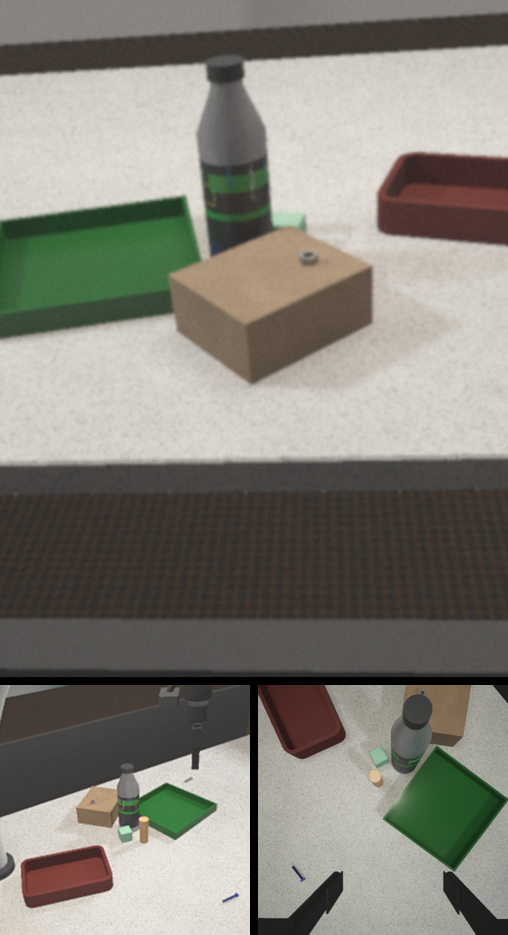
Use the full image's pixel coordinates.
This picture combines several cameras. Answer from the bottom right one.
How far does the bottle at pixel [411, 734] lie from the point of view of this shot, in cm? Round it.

18

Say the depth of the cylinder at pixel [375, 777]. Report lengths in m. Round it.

0.28

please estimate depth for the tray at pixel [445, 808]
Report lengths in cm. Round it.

33

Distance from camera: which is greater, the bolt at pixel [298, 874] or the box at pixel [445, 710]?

bolt

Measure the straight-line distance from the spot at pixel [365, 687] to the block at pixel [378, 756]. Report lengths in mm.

164

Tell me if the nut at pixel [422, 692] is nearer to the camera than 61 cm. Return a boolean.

true

